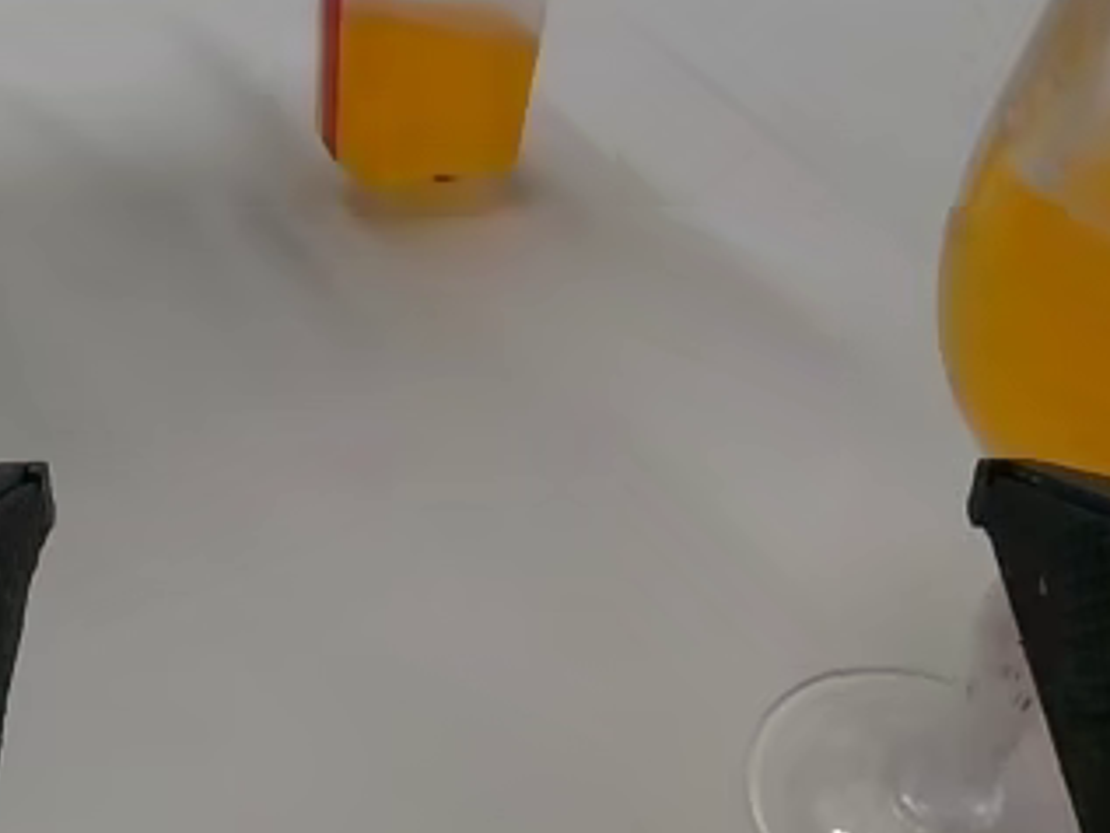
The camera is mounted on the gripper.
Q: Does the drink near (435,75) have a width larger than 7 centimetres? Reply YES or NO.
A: NO
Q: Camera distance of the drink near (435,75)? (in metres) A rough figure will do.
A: 0.39 metres
